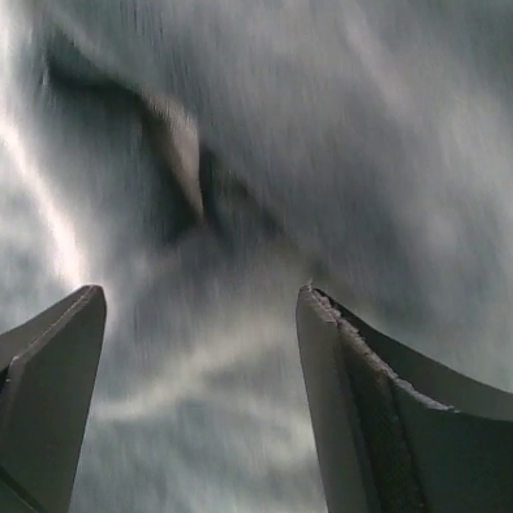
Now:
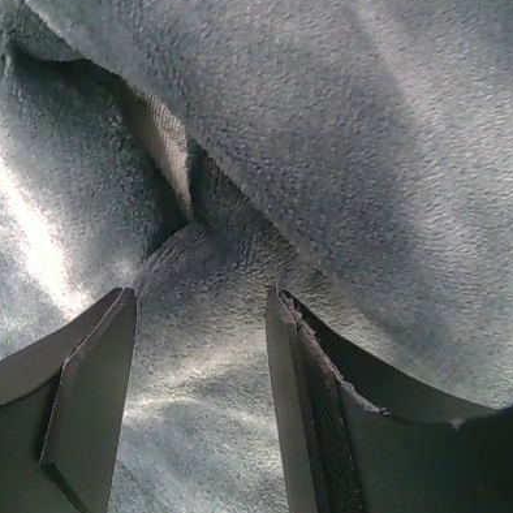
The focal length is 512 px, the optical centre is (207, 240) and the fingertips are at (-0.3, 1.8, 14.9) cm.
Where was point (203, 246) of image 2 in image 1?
[213, 245]
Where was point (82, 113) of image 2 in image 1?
[108, 128]
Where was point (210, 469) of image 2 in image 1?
[224, 460]
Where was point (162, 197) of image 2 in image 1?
[176, 202]
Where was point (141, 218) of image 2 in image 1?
[157, 220]
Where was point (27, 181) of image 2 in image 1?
[56, 187]
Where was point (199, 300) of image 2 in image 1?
[209, 293]
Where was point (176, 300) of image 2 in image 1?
[188, 293]
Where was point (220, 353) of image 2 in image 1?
[229, 342]
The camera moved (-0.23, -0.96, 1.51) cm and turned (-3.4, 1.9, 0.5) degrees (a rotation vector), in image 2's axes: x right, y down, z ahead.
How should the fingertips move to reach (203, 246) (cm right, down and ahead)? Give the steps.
Match in image 1: (213, 245)
Lens distortion: small
With the camera's turn undone = (213, 245) rotated by (3.4, -1.9, -0.5) degrees = (196, 215)
Shift in y = 215 - 246 = -31 px
Pixels from centre = 215 - 240 = -25 px
Depth = (focal length · move down - pixels from centre · move ahead) / shift = (512 · (-0.96) - (-25) · 1.51) / (-31) = (-491.52 - (-37.75)) / (-31) = -453.77 / (-31) = 14.6 cm
Right of the camera = (x - centre x) · depth / focal length = (203 - 207) · 14.6 / 512 = -0.1 cm
Down from the camera = (y - centre y) · depth / focal length = (246 - 240) · 14.6 / 512 = 0.2 cm
From the fingertips = (right, down, depth) - fingertips = (-0.1, 0.2, 14.6) - (-0.3, 1.8, 14.9) = (0.2, -1.6, -0.3) cm
Between the fingers? maybe
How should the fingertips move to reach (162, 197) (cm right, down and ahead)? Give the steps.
Match in image 1: (176, 202)
Lens distortion: small
With the camera's turn undone = (176, 202) rotated by (3.4, -1.9, -0.5) degrees = (158, 171)
Shift in y = 171 - 197 = -26 px
Pixels from centre = 171 - 240 = -69 px
Depth = (focal length · move down - pixels from centre · move ahead) / shift = (512 · (-0.96) - (-69) · 1.51) / (-26) = (-491.52 - (-104.19)) / (-26) = -387.33 / (-26) = 14.9 cm
Right of the camera = (x - centre x) · depth / focal length = (162 - 207) · 14.9 / 512 = -1.3 cm
Down from the camera = (y - centre y) · depth / focal length = (197 - 240) · 14.9 / 512 = -1.3 cm
From the fingertips = (right, down, depth) - fingertips = (-1.3, -1.3, 14.9) - (-0.3, 1.8, 14.9) = (-1.0, -3.1, 0.0) cm
Between the fingers? no
